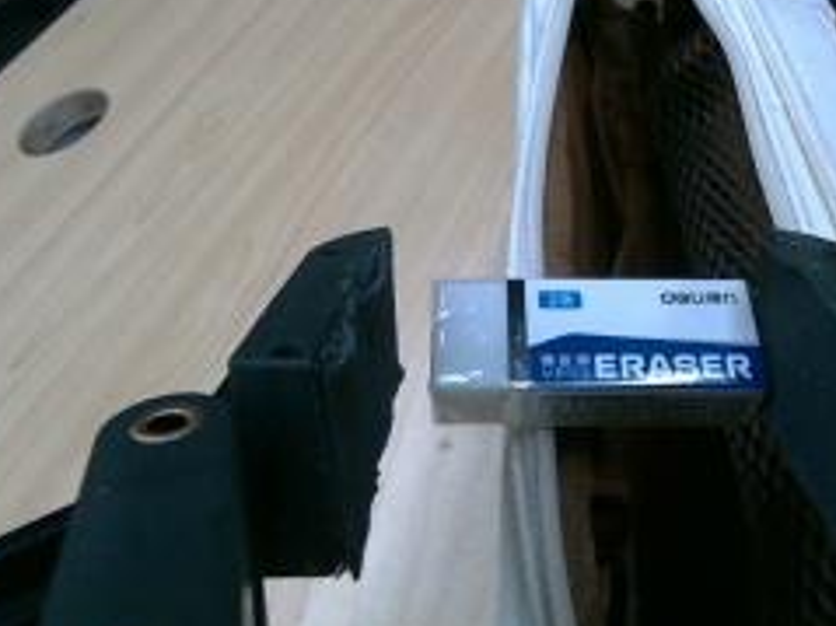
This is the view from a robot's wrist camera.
What 3D move in camera directions (left/right, up/down, forward/back) takes the white pouch near column 631, row 190 to the position of the eraser near column 564, row 351?
[A] left: 2 cm, up: 3 cm, back: 8 cm
[B] right: 2 cm, down: 3 cm, back: 8 cm
[C] left: 2 cm, down: 3 cm, back: 8 cm
[D] right: 2 cm, up: 3 cm, back: 8 cm
C
Would the robot find the eraser too wide for its fingers, which open to 4 cm?
[A] Yes
[B] No
B
